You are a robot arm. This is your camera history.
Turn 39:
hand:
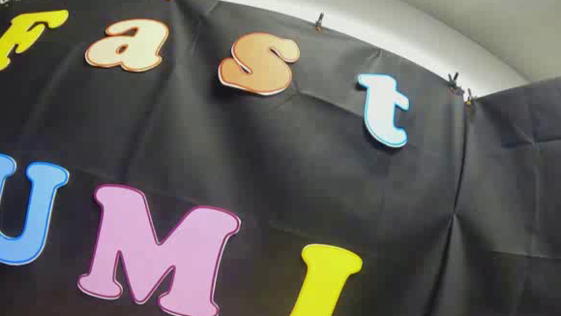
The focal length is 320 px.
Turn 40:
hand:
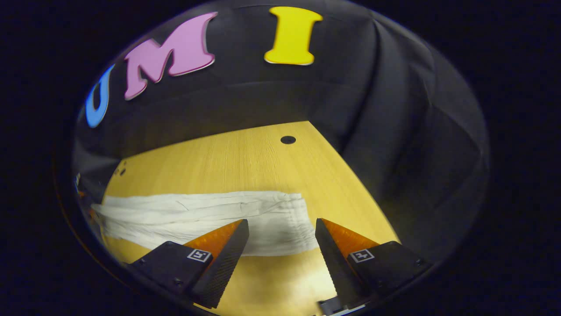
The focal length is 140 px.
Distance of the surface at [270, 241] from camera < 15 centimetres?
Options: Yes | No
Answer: No
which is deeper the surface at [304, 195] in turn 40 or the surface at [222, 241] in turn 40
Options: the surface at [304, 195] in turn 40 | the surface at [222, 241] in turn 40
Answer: the surface at [304, 195] in turn 40
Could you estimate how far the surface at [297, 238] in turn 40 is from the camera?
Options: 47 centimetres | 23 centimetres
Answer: 23 centimetres
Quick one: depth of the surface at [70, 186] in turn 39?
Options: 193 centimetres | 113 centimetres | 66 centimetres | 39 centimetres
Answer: 66 centimetres
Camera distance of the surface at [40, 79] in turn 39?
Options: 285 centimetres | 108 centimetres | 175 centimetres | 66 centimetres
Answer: 66 centimetres
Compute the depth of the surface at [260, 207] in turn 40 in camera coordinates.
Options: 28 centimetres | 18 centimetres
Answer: 28 centimetres
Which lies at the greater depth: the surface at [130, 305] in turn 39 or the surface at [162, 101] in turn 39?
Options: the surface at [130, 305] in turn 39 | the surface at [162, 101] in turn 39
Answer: the surface at [162, 101] in turn 39
